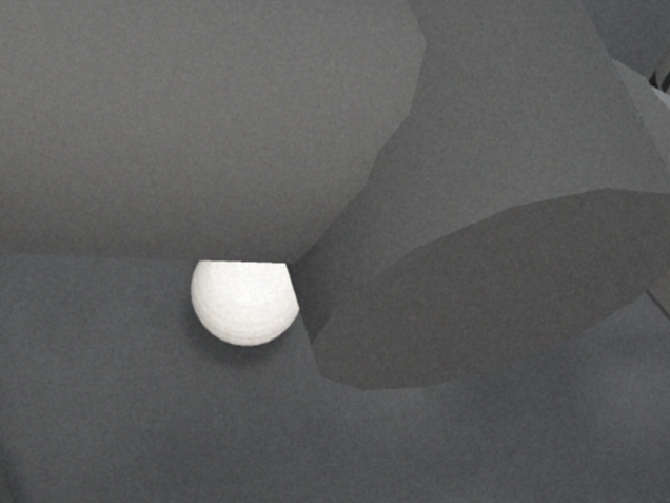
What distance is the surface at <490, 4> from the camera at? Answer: 11.2 in
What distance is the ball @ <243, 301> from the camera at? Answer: 22.3 in
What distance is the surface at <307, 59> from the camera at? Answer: 10.1 in
